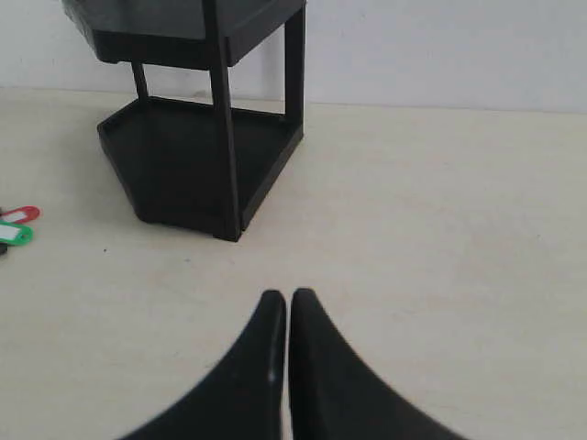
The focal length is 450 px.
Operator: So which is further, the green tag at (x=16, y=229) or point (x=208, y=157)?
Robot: point (x=208, y=157)
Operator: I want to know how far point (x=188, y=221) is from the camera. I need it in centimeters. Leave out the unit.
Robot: 41.5
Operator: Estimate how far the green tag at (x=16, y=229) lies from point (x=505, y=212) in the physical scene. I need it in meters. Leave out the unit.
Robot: 0.463
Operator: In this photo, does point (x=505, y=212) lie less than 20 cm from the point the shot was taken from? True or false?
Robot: false
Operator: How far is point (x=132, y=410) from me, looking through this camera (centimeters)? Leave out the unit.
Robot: 28.3
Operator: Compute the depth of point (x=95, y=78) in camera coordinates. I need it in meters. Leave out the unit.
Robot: 0.704
